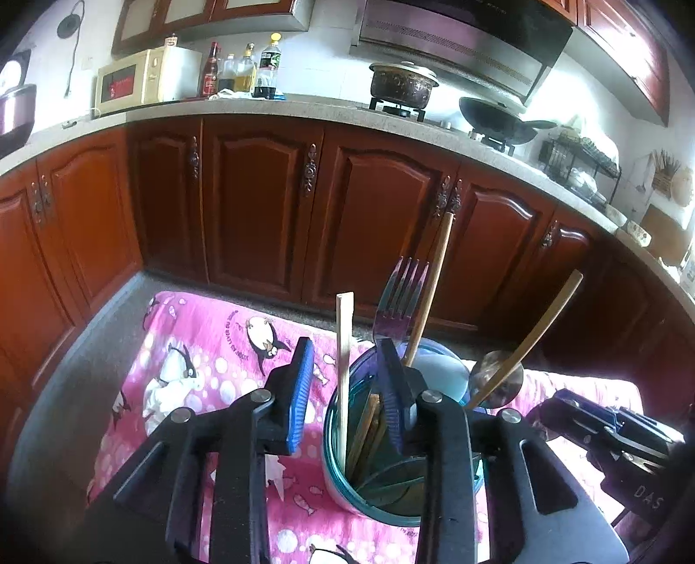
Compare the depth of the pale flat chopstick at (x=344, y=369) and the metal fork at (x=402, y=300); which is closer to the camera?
The pale flat chopstick.

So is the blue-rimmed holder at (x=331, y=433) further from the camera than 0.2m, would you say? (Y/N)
N.

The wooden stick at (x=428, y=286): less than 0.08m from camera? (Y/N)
N.

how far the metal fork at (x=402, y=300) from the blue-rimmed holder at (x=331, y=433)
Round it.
Roughly 0.09m.

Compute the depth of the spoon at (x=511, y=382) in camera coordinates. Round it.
Roughly 0.15m.

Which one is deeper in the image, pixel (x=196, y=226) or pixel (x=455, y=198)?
Pixel (x=196, y=226).

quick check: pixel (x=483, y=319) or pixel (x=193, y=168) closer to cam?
Pixel (x=193, y=168).

